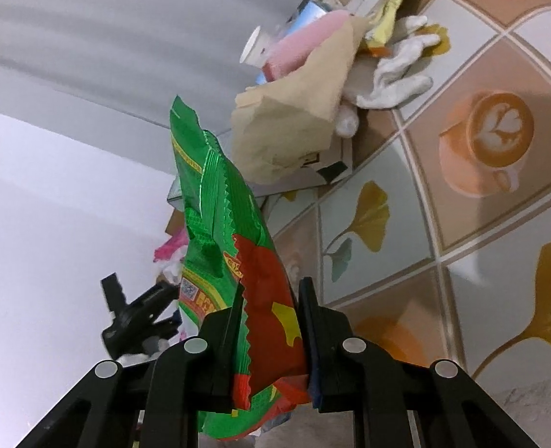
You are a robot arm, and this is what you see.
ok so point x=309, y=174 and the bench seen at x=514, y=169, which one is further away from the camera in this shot point x=309, y=174
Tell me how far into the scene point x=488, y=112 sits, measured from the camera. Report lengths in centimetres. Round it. 13 centimetres
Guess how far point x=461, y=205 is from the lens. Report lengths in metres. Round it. 0.14 metres
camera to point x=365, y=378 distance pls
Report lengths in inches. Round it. 3 inches
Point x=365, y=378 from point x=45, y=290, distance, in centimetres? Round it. 158 centimetres
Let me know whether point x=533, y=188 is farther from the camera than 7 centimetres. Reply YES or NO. YES
